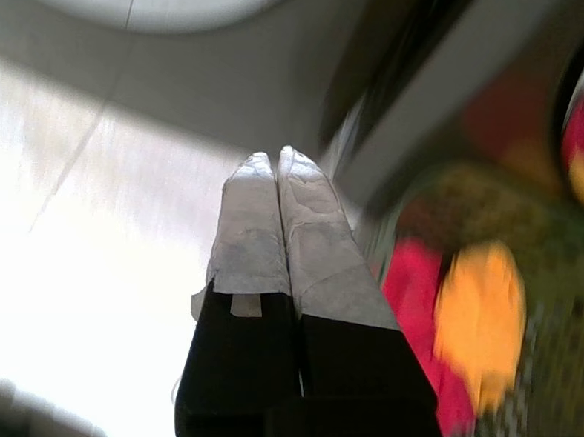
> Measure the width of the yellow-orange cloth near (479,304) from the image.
10.7cm
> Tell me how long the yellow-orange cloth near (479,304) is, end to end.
21.1cm
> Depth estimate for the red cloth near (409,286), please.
62.4cm
